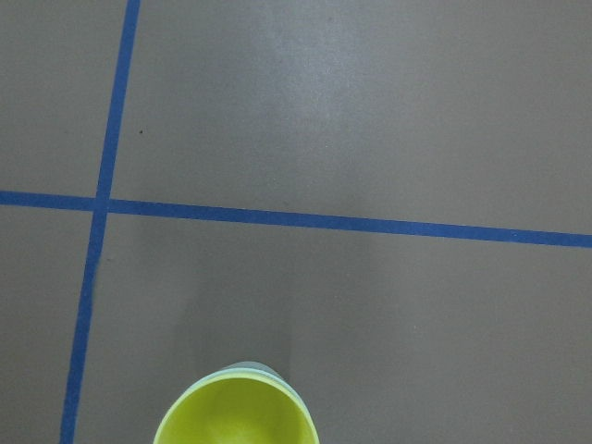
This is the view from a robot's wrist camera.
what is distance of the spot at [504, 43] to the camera 34.8 centimeters
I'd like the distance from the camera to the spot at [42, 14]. 32.4 centimeters
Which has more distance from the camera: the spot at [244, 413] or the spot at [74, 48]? the spot at [74, 48]
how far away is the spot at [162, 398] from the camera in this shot 29.1 centimeters
